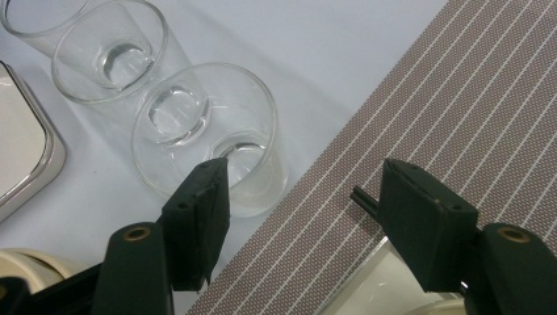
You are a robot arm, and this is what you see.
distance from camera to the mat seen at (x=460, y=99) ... 8.1 in
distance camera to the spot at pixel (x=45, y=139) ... 8.8 in
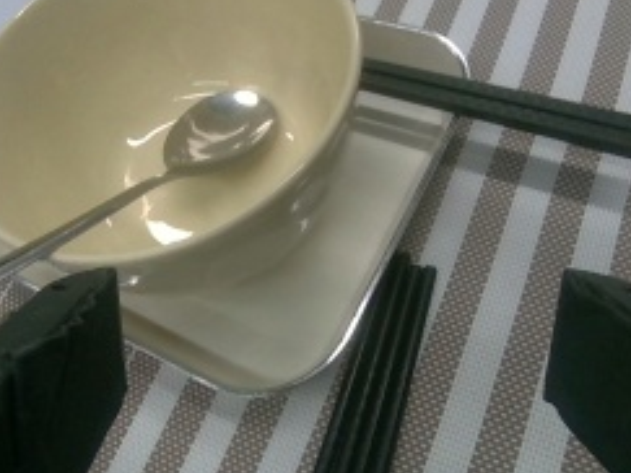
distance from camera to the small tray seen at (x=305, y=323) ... 7.3 in
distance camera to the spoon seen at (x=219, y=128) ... 7.9 in
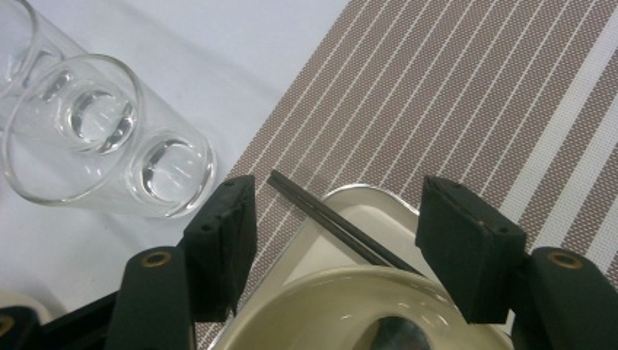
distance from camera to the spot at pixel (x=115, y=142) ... 9.1 in
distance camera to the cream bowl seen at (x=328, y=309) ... 5.8 in
